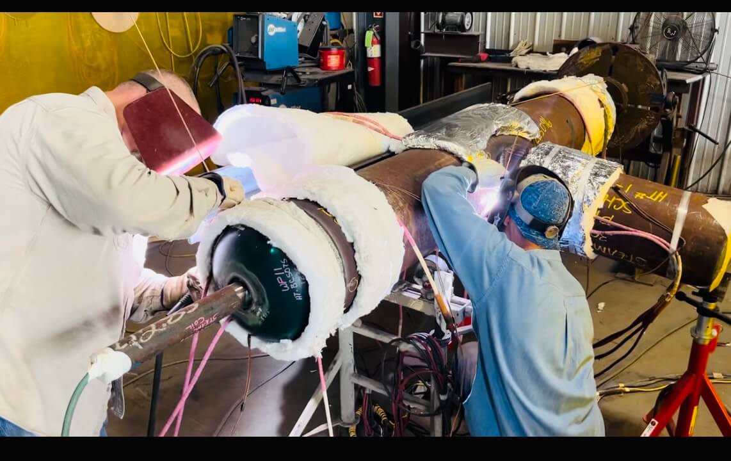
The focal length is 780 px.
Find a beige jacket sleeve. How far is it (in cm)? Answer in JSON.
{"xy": [111, 180], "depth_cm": 227.3}
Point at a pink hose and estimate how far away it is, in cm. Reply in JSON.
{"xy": [194, 378], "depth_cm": 209.2}
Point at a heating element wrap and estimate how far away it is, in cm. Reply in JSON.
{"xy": [473, 130], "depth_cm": 313.9}
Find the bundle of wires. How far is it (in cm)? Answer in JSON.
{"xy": [660, 301], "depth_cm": 283.1}
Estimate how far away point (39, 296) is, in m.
2.477
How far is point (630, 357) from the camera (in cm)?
435.0
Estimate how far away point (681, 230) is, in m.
2.684
